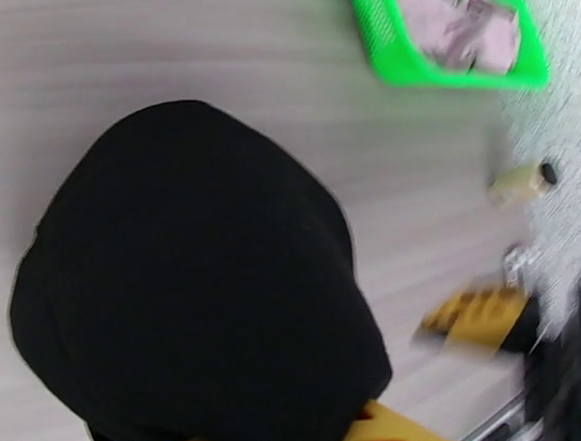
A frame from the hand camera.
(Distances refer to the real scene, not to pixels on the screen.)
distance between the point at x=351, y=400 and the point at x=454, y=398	0.55 meters
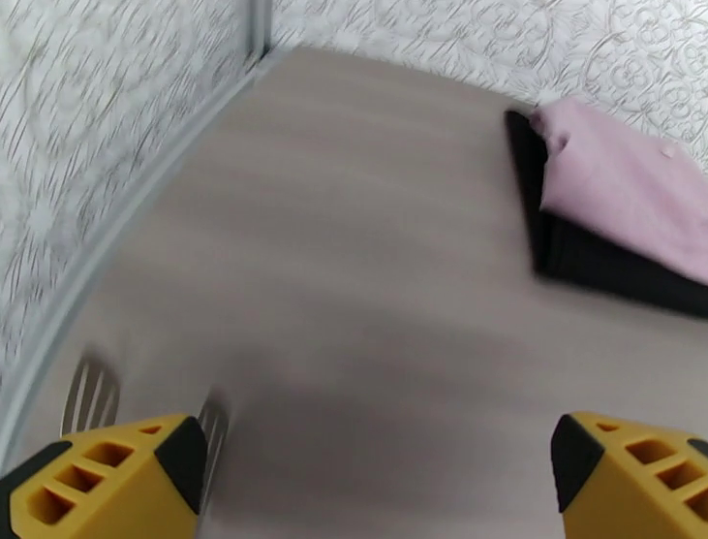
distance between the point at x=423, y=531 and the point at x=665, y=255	0.24 meters
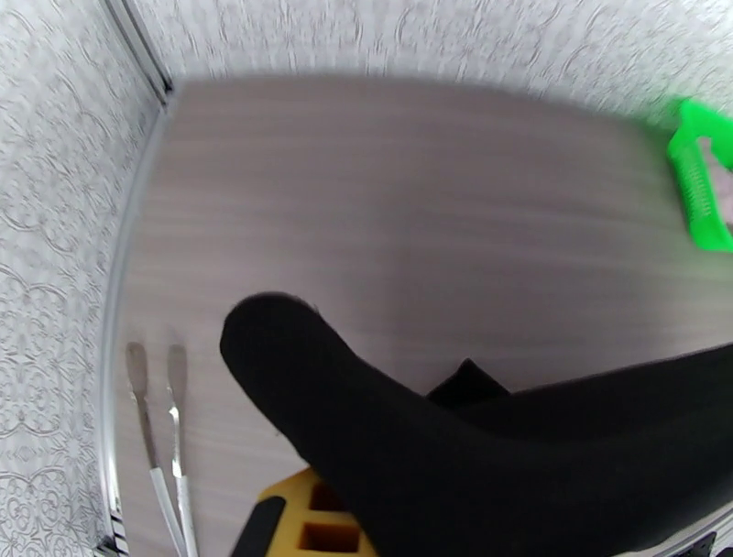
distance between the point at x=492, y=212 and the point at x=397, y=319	0.17 meters
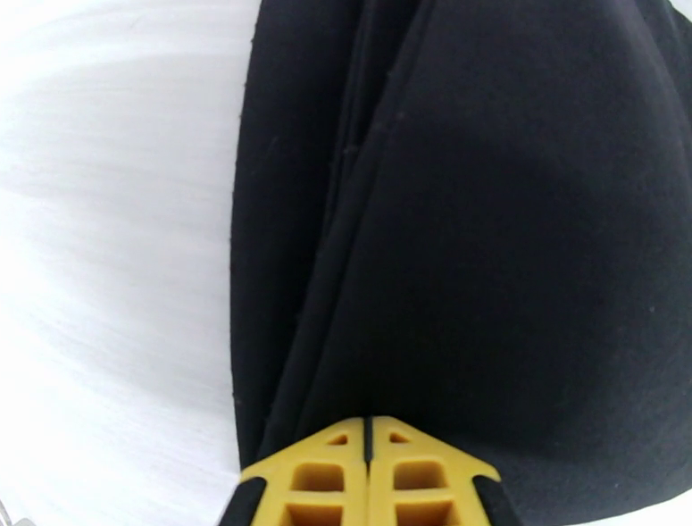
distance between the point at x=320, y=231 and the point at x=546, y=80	0.07 meters
